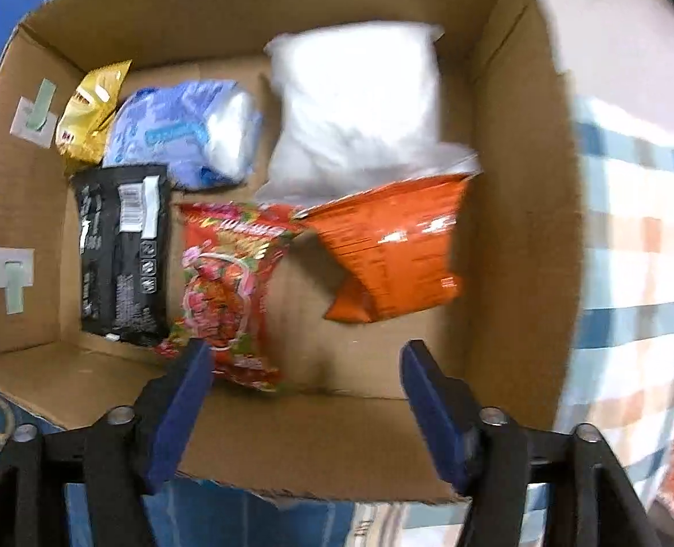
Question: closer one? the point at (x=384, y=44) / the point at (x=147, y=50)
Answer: point at (x=384, y=44)

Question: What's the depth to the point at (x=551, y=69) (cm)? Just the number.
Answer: 11.4

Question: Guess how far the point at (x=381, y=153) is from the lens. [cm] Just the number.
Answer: 17.2

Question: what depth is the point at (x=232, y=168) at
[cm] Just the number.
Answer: 19.4

